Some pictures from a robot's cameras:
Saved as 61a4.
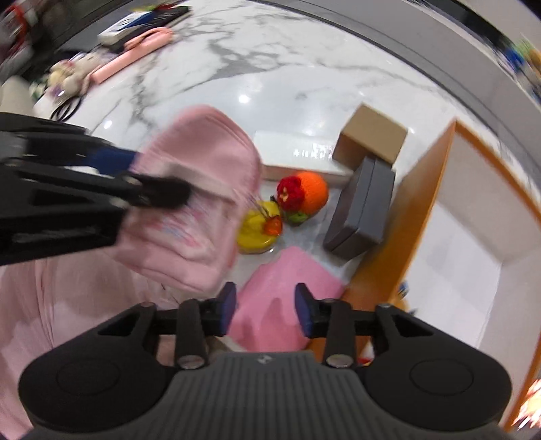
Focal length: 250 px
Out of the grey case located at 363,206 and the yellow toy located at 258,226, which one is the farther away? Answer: yellow toy
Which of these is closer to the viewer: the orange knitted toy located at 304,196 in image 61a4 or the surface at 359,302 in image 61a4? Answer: surface at 359,302 in image 61a4
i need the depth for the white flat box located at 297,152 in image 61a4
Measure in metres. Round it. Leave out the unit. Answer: 0.25
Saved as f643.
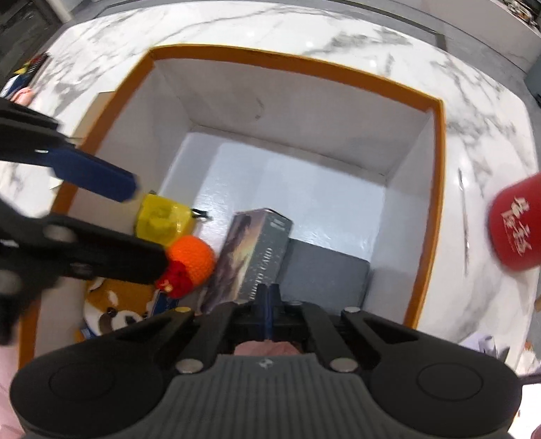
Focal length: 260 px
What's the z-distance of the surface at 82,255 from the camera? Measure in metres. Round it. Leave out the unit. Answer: 0.07
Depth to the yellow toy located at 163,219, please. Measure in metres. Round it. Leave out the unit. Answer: 0.21
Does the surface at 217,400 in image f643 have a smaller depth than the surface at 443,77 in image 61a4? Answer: Yes
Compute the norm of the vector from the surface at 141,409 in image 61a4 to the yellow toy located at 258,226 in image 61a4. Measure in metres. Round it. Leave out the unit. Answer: 0.20
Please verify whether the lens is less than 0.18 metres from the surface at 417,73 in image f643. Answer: No
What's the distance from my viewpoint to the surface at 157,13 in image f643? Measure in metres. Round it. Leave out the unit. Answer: 0.37
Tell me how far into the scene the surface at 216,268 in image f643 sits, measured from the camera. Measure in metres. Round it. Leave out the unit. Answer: 0.20
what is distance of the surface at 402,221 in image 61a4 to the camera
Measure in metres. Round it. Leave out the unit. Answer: 0.18
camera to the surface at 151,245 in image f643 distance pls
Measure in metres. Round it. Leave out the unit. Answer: 0.09
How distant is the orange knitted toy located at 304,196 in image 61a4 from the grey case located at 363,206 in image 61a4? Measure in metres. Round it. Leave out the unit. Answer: 0.06
